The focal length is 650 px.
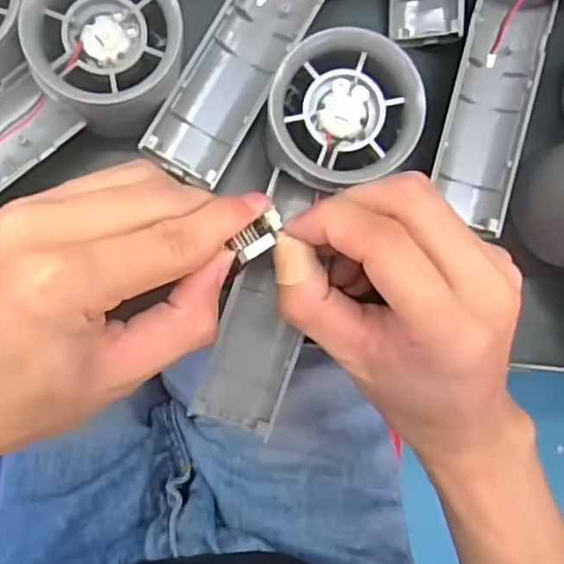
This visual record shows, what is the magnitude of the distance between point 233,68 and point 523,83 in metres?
0.124

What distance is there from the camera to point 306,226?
231mm

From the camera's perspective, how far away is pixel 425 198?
8.70 inches

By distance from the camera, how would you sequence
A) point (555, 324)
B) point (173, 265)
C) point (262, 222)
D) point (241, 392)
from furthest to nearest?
1. point (555, 324)
2. point (241, 392)
3. point (262, 222)
4. point (173, 265)

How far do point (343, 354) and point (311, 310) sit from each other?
23mm

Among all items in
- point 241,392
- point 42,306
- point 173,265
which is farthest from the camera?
point 241,392

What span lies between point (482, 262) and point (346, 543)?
0.266 meters

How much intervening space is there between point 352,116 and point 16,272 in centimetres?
13.8

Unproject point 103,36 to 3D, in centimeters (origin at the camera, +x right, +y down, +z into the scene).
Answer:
(-6.8, -9.2, 24.1)

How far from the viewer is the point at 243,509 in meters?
0.416

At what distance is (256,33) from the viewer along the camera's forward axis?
0.892 ft

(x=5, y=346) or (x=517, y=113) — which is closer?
(x=5, y=346)

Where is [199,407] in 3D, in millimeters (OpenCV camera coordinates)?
(-33, 50, 262)

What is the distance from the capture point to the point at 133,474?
42.6 centimetres

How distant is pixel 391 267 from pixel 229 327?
0.081m

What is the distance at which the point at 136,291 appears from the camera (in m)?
0.205

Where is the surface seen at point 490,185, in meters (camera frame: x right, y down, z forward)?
(0.088, -0.041, 0.279)

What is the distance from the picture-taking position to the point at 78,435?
0.430 meters

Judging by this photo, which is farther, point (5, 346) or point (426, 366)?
point (426, 366)

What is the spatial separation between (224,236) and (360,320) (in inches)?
2.44

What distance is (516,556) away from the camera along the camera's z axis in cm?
28.7

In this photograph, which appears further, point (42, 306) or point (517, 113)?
point (517, 113)

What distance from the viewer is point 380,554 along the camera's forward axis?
437 millimetres
